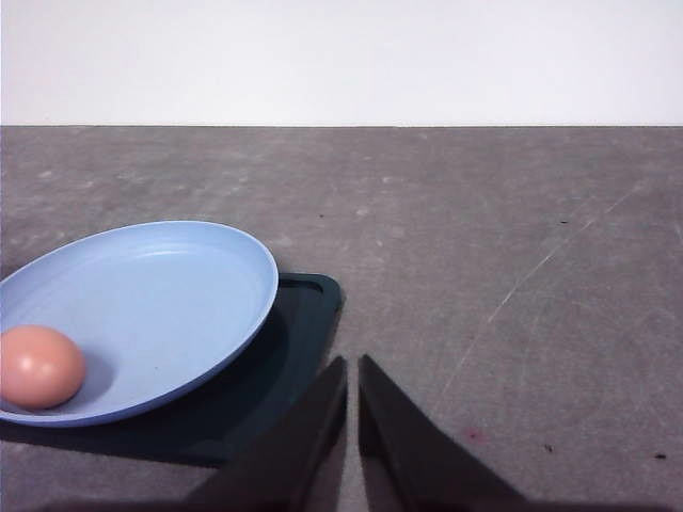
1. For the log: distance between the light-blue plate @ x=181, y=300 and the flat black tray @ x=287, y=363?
About 4.1in apart.
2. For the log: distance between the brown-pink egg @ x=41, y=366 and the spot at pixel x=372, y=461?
About 9.3in apart.
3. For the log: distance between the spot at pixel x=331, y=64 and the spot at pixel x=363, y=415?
About 25.3in apart.
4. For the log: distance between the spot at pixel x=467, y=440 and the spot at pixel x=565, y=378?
About 3.0in apart.
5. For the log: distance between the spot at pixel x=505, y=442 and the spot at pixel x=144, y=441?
About 7.4in apart.
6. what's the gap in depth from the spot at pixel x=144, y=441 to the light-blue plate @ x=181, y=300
by 3.8in
